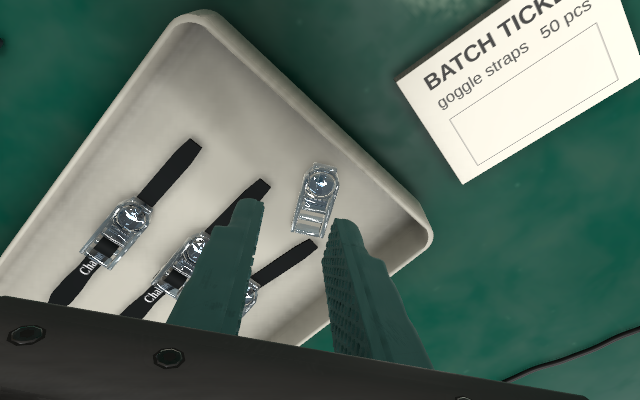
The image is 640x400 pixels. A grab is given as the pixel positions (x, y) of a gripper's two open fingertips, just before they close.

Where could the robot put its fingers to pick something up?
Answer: [[101, 192], [172, 222]]

